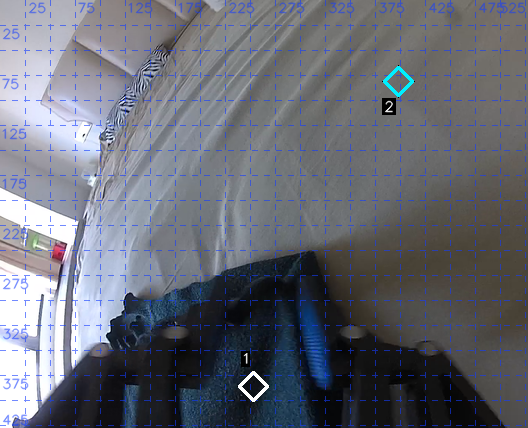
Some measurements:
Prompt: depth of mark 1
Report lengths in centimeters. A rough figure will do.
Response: 13 cm

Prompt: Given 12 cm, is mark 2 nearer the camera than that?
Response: No

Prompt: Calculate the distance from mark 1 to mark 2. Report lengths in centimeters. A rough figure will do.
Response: 22 cm

